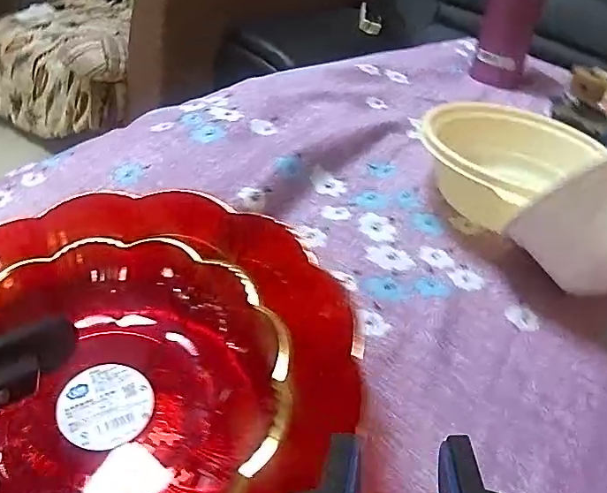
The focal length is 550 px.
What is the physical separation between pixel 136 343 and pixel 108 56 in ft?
4.703

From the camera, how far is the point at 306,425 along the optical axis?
0.559 ft

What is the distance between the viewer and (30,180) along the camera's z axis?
335mm

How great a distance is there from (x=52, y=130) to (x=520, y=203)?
6.272 feet

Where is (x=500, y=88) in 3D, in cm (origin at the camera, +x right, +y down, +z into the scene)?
(22.2, -18.8, 58.4)

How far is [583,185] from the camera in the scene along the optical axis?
0.733ft

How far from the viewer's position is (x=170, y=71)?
1.380 meters

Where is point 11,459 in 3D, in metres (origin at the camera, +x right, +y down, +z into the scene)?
(-0.120, 0.079, 0.181)

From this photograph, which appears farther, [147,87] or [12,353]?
[147,87]

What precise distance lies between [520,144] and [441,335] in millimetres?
200

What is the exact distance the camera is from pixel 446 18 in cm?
151.7

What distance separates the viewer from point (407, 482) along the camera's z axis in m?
0.195

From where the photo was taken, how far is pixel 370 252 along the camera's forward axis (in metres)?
0.313

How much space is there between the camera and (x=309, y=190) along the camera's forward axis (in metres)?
0.356

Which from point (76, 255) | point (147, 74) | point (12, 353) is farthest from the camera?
point (147, 74)

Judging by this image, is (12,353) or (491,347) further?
(491,347)

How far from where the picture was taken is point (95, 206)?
0.253m

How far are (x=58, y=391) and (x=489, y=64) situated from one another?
1.821ft

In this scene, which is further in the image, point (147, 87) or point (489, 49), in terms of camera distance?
point (147, 87)

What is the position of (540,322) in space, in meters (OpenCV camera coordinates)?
(0.129, 0.040, 0.274)

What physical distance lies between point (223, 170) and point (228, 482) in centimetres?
23.3

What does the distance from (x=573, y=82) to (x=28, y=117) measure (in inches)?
81.47

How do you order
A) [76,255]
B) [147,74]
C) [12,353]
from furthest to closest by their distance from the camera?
[147,74] > [76,255] > [12,353]
